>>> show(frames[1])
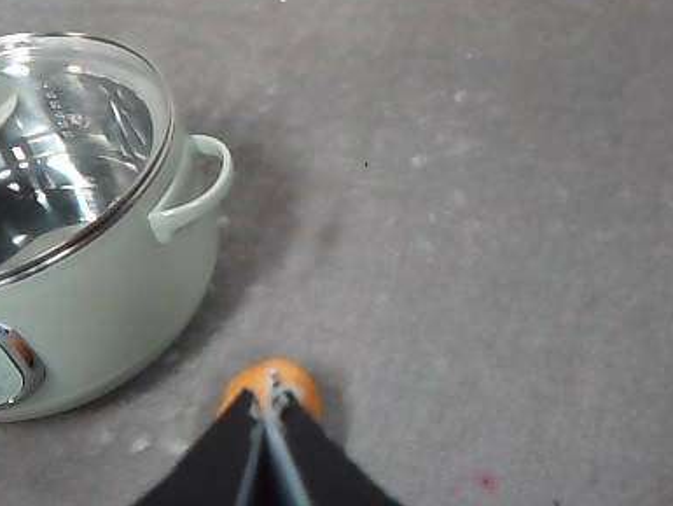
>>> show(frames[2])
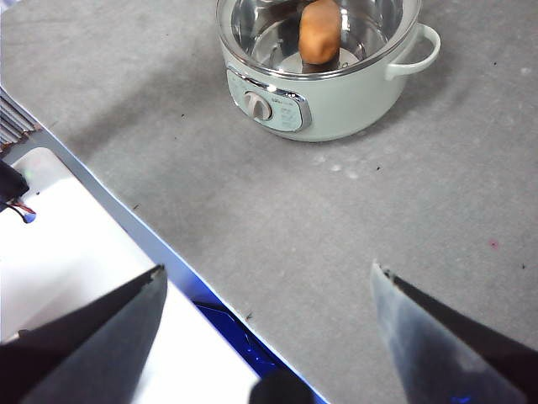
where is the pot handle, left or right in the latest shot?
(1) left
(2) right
(2) right
